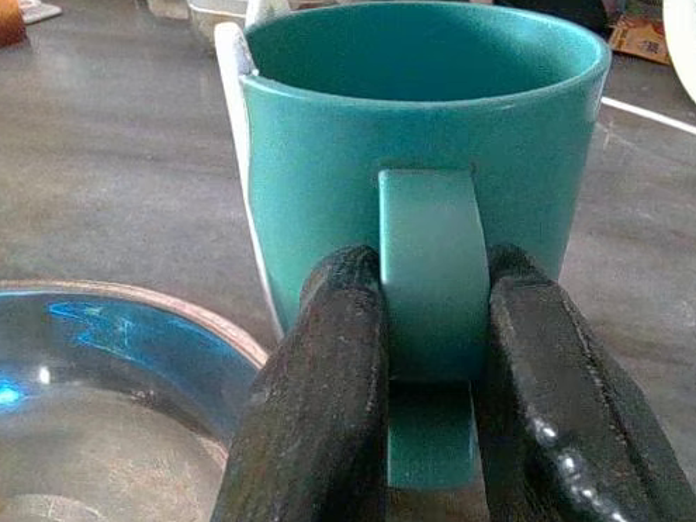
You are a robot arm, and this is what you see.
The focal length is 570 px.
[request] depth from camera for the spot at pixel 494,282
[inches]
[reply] 3.1
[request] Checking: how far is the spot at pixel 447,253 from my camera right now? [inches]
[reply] 3.2
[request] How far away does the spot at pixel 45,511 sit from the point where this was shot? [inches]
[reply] 5.3
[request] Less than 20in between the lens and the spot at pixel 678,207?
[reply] Yes
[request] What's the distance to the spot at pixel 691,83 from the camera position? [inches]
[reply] 10.4
